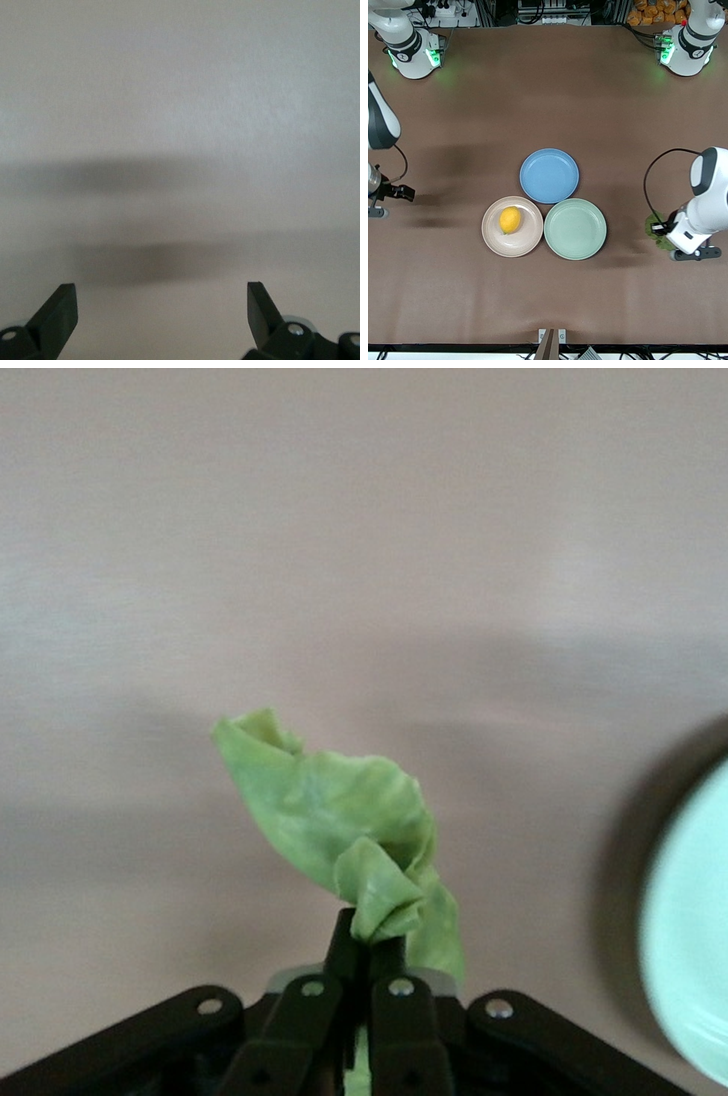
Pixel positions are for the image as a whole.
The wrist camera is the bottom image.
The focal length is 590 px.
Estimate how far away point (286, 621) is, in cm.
24.2
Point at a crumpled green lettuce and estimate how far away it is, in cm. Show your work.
Location: (332, 820)
Edges: (250, 712), (459, 937)
Apparent span = √((459 - 250)² + (937 - 712)²) = 307 px
Physical span ≈ 8.2 cm
Depth = focal length · physical span / apparent span = 590 · 8.2 / 307 = 15.8 cm
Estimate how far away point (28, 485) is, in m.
0.222
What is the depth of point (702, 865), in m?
0.274
